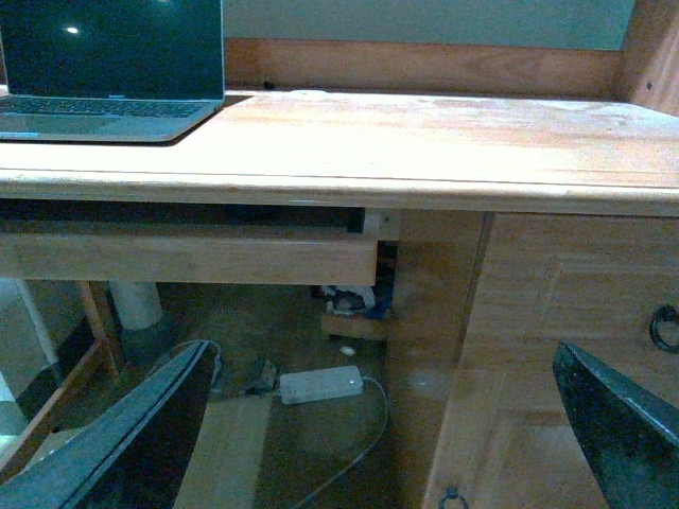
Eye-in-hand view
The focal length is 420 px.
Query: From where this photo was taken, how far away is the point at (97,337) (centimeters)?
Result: That's 100.1 centimeters.
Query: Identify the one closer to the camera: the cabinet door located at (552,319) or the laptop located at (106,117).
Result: The cabinet door is in front.
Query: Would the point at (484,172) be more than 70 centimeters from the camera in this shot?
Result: No
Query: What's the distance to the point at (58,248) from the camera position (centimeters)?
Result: 35.7 centimeters.
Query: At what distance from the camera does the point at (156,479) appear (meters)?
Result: It's 0.078 meters away.
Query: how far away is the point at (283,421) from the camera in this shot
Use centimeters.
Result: Roughly 100.5 centimeters.
